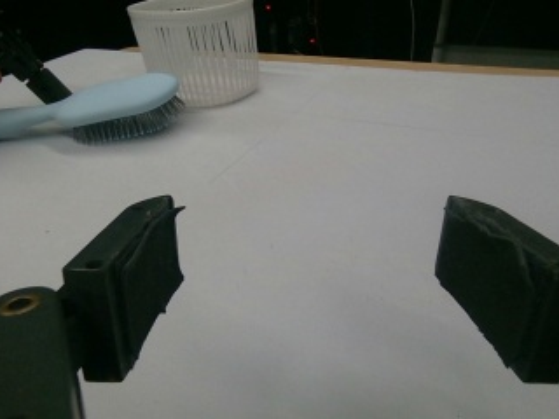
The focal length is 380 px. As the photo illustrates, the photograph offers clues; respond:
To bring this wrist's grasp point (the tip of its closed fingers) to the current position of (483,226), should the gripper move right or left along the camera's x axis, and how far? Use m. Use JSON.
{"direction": "right", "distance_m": 0.037}

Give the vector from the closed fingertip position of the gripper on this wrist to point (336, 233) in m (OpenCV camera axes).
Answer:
(0.025, 0.007, 0.110)

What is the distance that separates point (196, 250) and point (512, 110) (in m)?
0.299

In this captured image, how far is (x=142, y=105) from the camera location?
12.61 inches

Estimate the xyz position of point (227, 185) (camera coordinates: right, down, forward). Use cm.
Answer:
(-3.7, -1.7, 27.1)

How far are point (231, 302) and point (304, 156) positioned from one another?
14.7 cm

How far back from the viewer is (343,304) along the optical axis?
18.1cm

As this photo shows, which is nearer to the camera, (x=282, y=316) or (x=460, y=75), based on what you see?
(x=282, y=316)

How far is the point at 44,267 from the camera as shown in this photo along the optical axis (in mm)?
216

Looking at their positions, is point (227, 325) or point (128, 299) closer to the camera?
point (128, 299)

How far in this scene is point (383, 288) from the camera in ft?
0.611

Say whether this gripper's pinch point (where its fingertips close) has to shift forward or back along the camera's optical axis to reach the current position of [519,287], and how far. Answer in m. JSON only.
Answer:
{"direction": "back", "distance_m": 0.038}

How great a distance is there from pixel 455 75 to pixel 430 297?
1.051 ft

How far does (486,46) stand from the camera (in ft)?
4.985

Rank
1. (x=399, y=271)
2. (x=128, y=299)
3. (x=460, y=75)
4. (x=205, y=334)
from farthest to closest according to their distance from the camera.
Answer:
(x=460, y=75) > (x=399, y=271) > (x=205, y=334) > (x=128, y=299)

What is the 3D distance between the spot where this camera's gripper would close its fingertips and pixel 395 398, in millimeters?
81

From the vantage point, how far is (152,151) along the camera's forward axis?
1.066 feet

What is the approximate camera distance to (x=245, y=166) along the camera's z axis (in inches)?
11.43

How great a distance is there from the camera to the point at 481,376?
0.487 feet

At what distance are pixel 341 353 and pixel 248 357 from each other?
39 mm

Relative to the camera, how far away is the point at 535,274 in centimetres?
7.1

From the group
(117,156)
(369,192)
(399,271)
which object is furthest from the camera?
(117,156)

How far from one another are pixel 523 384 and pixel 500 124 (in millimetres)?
235

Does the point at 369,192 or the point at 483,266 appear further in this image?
the point at 369,192

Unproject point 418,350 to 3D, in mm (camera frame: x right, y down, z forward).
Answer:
(58, 59, 159)

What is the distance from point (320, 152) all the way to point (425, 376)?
0.616 ft

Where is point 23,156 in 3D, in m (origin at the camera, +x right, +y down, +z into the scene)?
(-0.232, -0.048, 0.340)
